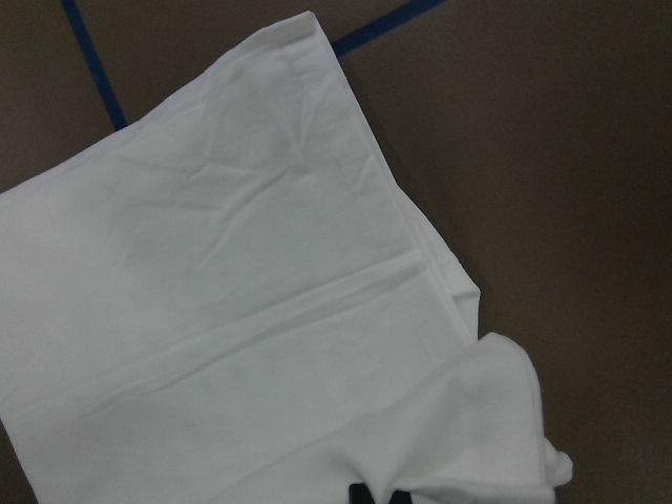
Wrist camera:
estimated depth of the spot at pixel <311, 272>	12.2 inches
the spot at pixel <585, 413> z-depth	11.2 inches
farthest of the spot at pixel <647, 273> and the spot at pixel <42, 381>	the spot at pixel <42, 381>
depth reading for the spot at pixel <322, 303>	12.1 inches
